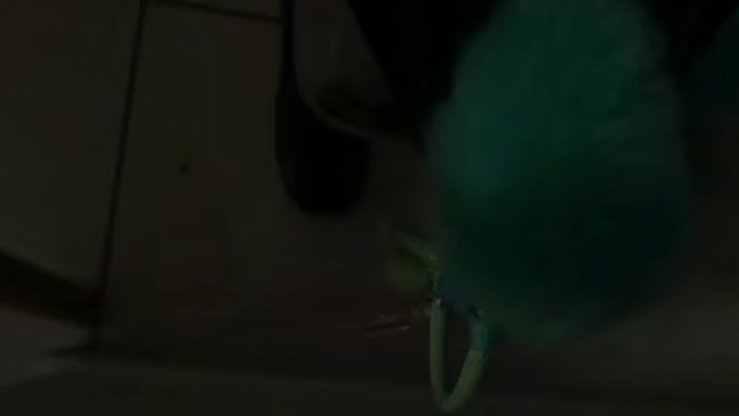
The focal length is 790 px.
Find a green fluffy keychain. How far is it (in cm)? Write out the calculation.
Location: (568, 196)
Opposite edges: (430, 160), (690, 197)
Apparent size = sqrt((690 - 430)**2 + (197 - 160)**2) = 263 px
Real size ~ 2.5 cm
Depth = focal length * real size / apparent size = 790 * 2.5 / 263 = 7.5 cm
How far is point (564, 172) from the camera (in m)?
0.072
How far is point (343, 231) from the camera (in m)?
0.619
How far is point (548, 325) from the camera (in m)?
0.075
